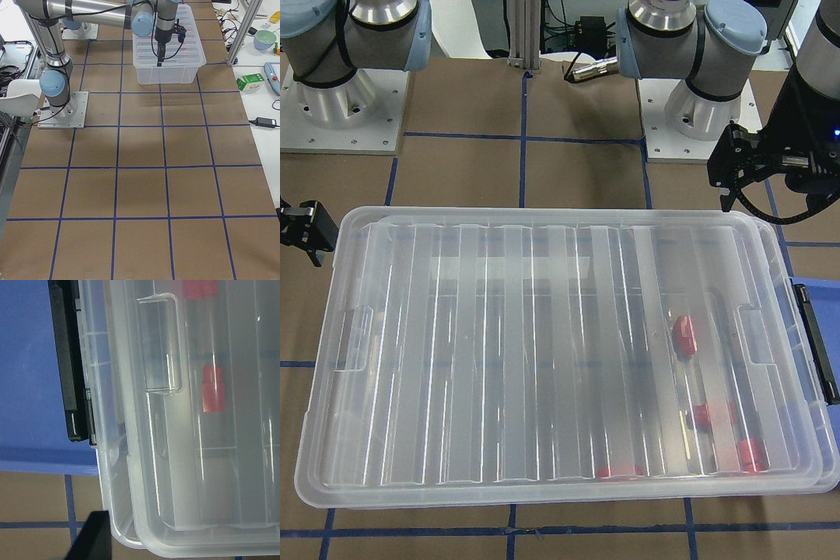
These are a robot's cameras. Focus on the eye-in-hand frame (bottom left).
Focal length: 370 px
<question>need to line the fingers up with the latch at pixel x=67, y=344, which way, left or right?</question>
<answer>Left</answer>
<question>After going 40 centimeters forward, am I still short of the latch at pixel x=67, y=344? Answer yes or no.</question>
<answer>No</answer>
